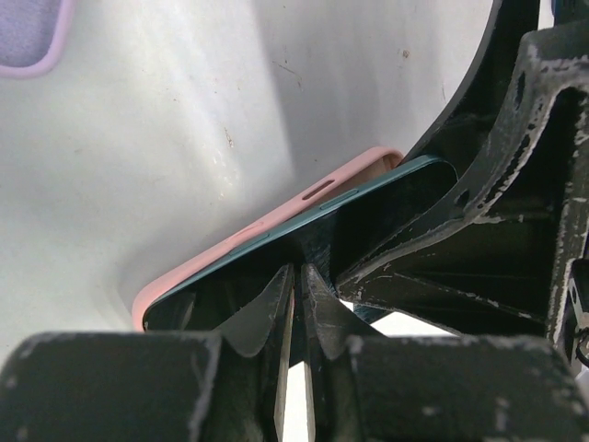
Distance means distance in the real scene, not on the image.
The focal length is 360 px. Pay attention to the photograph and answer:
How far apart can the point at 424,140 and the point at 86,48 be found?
0.138 metres

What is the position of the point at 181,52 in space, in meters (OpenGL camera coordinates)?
(-0.043, 0.064, -0.134)

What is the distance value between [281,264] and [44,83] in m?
0.109

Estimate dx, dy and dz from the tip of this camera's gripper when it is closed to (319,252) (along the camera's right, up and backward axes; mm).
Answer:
(12, 4, -16)

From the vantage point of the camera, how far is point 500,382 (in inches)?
1.22

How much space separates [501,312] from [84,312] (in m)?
0.155

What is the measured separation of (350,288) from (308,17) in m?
0.121

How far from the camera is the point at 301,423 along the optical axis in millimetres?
219

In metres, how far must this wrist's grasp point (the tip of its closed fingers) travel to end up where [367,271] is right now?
0.031

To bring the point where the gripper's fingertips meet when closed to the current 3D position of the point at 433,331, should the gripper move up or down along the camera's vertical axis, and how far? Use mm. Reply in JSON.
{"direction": "down", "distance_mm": 59}

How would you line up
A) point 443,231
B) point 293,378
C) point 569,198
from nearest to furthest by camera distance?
point 569,198 < point 443,231 < point 293,378

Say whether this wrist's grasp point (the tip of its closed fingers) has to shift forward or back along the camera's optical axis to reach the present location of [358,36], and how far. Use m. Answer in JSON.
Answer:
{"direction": "forward", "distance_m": 0.020}

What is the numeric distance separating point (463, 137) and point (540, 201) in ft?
0.220

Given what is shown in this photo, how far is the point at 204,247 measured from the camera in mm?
159

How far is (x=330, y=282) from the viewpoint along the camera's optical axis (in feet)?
0.573

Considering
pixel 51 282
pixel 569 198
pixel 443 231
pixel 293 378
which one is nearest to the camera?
pixel 569 198

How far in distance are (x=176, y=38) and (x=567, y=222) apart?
13.7cm

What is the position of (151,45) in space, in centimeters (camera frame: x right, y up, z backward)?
(-5.3, 6.4, -12.8)

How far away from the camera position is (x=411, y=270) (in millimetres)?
137

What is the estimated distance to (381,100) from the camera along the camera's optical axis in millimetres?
186

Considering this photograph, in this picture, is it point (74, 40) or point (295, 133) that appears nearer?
point (74, 40)

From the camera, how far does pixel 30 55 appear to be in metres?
0.112

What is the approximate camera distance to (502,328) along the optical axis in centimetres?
12.5

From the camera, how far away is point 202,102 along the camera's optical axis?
14.2 cm

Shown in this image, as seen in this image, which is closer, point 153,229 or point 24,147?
point 24,147

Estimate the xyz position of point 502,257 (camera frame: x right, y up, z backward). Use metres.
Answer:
(0.064, -0.010, -0.112)

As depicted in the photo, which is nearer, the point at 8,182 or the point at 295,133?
the point at 8,182
